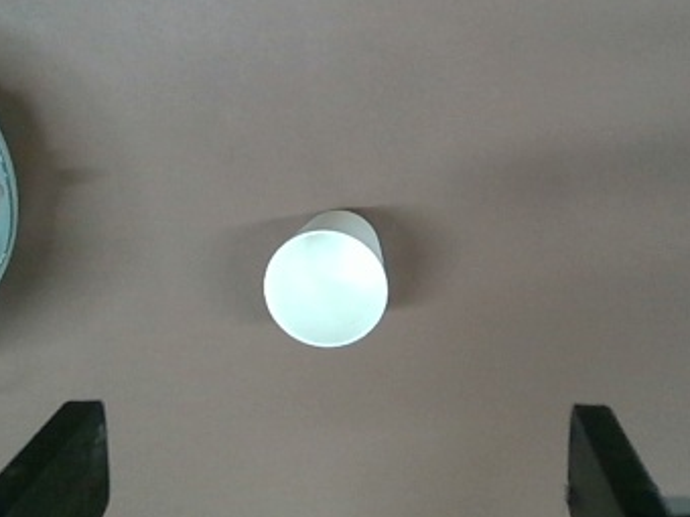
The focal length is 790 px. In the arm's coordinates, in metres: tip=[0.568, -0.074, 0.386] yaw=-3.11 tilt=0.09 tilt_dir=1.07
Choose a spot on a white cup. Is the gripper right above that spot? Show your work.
White cup: at (325, 278)
Going straight down, the gripper lands at: (399, 145)
Offset right in the picture ≈ -0.044 m
Offset up in the picture ≈ -0.070 m
Picture right, in the arm's axes = (cos(yaw), sin(yaw)) = (cos(-3.11), sin(-3.11)) = (-1.000, -0.032)
Picture up, in the arm's axes = (-sin(yaw), cos(yaw)) = (0.032, -1.000)
Move = offset right · picture right + offset up · picture up = -0.044 · (-1.000, -0.032) + (-0.070) · (0.032, -1.000) = (0.042, 0.071) m
New position = tip + move = (0.568, -0.074) + (0.042, 0.071) = (0.610, -0.003) m
Distance to move = √(0.042² + 0.071²) = 0.082 m
Lined up (within 0.02 m)? 0.082 ≥ 0.02, so no
